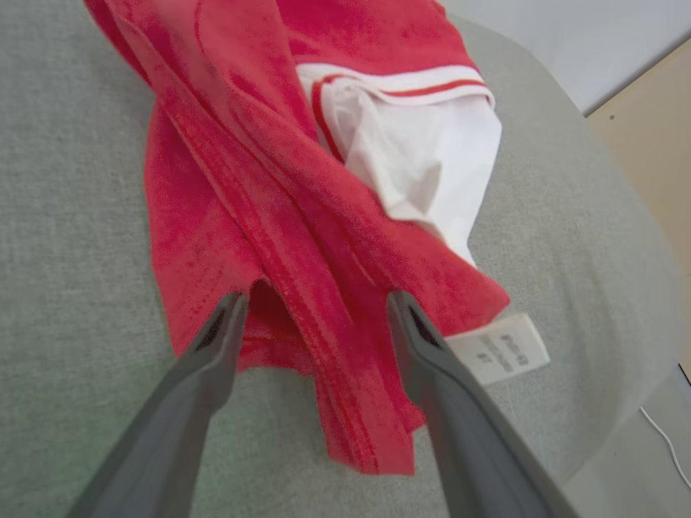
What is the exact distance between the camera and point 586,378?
9.33 inches

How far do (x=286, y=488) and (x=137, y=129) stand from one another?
144 mm

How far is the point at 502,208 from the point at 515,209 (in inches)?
0.70

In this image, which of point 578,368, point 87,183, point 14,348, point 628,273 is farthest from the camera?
point 628,273

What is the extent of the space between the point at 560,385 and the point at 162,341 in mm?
215

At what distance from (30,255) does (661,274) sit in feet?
1.758

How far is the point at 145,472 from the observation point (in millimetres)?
54

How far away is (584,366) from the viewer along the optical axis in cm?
24.0

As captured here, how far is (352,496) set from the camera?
120 millimetres

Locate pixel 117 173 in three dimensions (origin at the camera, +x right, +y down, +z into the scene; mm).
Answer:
(-85, -32, 123)

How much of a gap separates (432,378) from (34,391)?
0.330 feet

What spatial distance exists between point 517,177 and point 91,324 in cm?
30.8

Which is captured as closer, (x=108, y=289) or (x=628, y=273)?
(x=108, y=289)

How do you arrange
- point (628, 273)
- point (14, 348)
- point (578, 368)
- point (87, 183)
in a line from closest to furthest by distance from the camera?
1. point (14, 348)
2. point (87, 183)
3. point (578, 368)
4. point (628, 273)

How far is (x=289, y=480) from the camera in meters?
0.111

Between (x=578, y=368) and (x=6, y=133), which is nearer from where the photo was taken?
(x=6, y=133)

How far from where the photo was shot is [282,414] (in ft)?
0.390

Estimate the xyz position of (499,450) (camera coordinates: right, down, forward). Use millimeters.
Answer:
(25, 32, 62)

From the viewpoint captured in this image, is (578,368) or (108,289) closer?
(108,289)

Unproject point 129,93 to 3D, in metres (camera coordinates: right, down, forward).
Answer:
(-0.093, -0.071, 0.140)

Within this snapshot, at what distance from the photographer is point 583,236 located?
1.078 feet

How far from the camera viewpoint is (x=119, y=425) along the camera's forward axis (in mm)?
92

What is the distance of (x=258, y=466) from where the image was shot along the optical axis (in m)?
0.108
